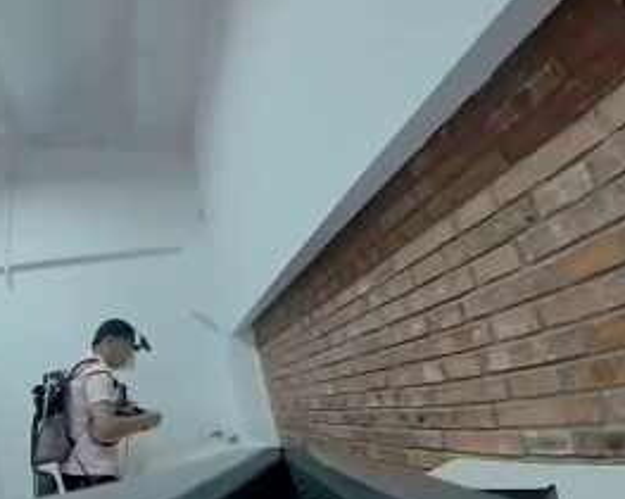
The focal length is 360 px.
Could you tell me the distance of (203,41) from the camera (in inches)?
83.71

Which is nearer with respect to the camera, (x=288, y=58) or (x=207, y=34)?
(x=288, y=58)

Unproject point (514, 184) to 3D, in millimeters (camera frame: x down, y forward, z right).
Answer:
(-122, 606, 364)

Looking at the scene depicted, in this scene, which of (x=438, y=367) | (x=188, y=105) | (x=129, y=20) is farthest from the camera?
(x=188, y=105)

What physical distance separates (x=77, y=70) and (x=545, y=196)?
265.3cm

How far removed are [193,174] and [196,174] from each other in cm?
2.4

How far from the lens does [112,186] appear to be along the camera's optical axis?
2530mm

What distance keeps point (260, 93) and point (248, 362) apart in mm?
1647

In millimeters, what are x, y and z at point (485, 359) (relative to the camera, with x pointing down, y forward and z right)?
(223, 685, 361)

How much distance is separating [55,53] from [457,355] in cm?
264.7

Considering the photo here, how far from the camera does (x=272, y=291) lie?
5.063 ft

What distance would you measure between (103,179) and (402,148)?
255.8cm

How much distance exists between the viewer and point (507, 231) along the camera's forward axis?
62.8 centimetres

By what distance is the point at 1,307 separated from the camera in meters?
1.898

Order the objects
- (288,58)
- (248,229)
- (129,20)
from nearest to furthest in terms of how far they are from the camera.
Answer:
(288,58), (248,229), (129,20)

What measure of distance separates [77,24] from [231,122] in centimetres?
120.6

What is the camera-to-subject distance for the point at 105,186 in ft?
8.224

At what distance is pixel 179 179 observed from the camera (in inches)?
108.48

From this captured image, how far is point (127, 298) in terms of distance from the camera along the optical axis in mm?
2243

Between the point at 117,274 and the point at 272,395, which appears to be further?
the point at 117,274

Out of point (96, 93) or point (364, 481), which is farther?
point (96, 93)

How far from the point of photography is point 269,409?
84.74 inches

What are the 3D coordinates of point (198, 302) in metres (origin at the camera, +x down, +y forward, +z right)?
(0.367, 2.394, -0.791)
